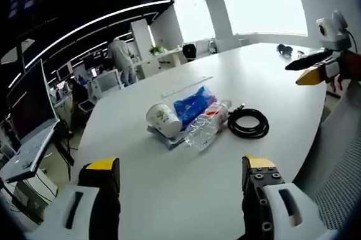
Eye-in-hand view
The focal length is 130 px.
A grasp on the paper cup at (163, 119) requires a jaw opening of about 2.4 inches.
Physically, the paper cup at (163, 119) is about 3.9 inches in length.
